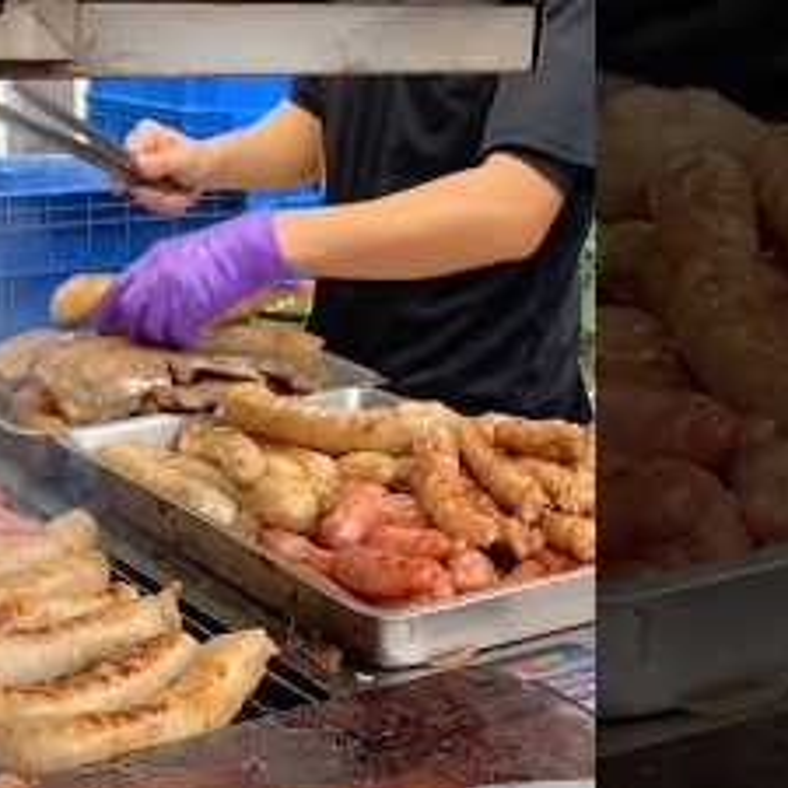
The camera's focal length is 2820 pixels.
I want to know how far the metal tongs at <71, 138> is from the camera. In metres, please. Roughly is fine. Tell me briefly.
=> Maybe 2.2 m.
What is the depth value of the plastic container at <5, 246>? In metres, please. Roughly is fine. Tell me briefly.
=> Approximately 2.6 m.
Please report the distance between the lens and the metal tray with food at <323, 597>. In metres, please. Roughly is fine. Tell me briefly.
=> Depth: 1.7 m.
